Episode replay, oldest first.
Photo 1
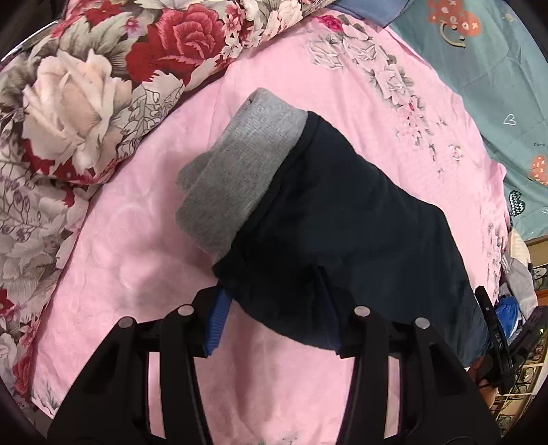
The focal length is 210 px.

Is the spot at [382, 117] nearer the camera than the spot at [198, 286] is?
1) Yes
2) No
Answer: 2
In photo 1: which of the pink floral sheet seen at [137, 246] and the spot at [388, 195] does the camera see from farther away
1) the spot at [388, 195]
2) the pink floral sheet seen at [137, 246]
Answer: 1
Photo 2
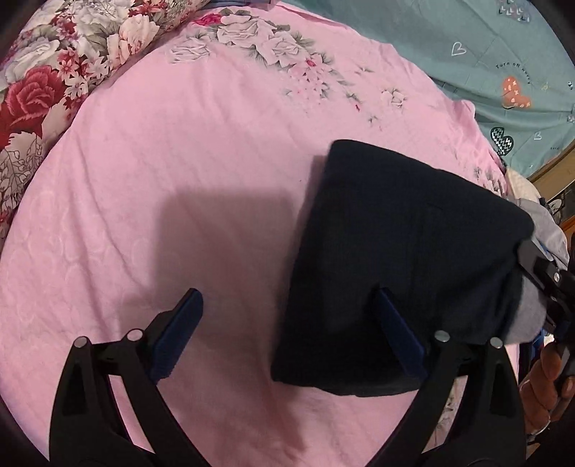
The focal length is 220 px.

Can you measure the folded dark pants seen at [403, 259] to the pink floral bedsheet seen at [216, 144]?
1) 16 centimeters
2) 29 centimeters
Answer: 1
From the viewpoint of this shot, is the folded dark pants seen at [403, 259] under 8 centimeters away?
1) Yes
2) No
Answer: 2
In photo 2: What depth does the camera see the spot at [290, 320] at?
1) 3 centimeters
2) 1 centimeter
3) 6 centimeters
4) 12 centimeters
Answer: 4
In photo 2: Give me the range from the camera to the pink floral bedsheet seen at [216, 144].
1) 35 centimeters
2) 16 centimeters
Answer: 2
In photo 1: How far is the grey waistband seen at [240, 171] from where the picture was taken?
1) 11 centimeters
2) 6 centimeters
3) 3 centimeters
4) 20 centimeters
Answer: 1
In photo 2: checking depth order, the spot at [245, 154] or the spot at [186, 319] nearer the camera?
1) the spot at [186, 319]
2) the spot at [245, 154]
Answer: 1
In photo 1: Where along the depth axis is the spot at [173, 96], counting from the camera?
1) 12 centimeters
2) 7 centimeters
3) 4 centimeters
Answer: 1
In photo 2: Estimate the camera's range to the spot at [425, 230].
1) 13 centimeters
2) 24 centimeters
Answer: 1
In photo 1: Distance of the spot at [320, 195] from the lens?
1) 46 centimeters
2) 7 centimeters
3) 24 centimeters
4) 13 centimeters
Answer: 4
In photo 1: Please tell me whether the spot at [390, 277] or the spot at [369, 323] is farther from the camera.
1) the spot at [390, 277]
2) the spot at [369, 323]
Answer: 1
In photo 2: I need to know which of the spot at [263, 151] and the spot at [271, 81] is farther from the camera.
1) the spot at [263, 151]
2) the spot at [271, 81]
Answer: 2
